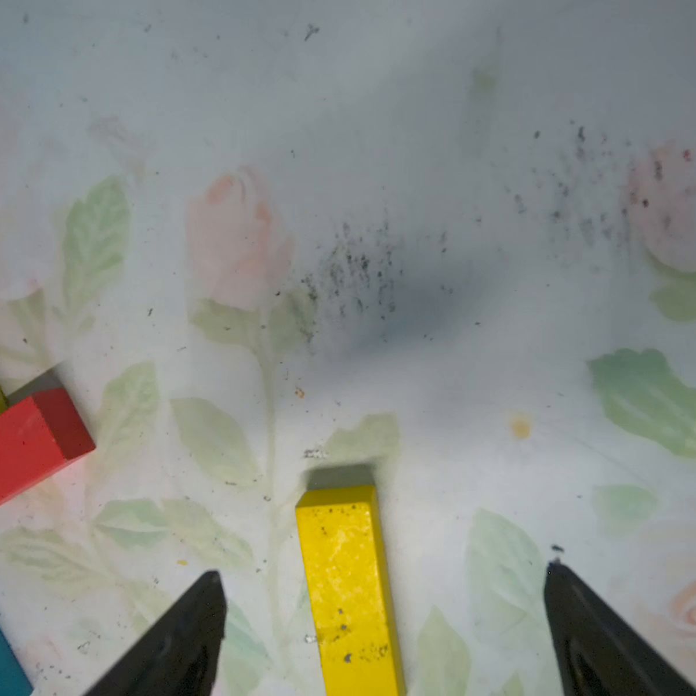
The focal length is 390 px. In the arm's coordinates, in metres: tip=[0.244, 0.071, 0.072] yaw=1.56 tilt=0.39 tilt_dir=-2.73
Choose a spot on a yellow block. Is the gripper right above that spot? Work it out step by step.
Yellow block: at (336, 515)
Spot straight below the gripper: (398, 474)
Offset right in the picture: about -0.021 m
Offset up in the picture: about -0.010 m
Picture right, in the arm's axes = (cos(yaw), sin(yaw)) = (cos(1.56), sin(1.56)) = (0.011, 1.000)
Picture up, in the arm's axes = (-sin(yaw), cos(yaw)) = (-1.000, 0.011)
Move = offset right * picture right + offset up * picture up = -0.021 * (0.011, 1.000) + (-0.010) * (-1.000, 0.011) = (0.010, -0.021) m
Goal = tip + move = (0.244, 0.071) + (0.010, -0.021) = (0.254, 0.050) m
Distance to move = sqrt(0.010^2 + (-0.021)^2) = 0.023 m
Lined up (within 0.02 m)? 0.023 >= 0.02, so no
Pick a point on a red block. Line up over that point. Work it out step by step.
Red block: at (15, 450)
Spot straight below the gripper: (398, 474)
Offset right in the picture: about -0.157 m
Offset up in the picture: about 0.005 m
Picture right, in the arm's axes = (cos(yaw), sin(yaw)) = (cos(1.56), sin(1.56)) = (0.011, 1.000)
Picture up, in the arm's axes = (-sin(yaw), cos(yaw)) = (-1.000, 0.011)
Move = offset right * picture right + offset up * picture up = -0.157 * (0.011, 1.000) + 0.005 * (-1.000, 0.011) = (-0.007, -0.157) m
Goal = tip + move = (0.244, 0.071) + (-0.007, -0.157) = (0.237, -0.086) m
Distance to move = sqrt((-0.007)^2 + (-0.157)^2) = 0.157 m
Lined up before the move (within 0.02 m)? 0.157 >= 0.02, so no
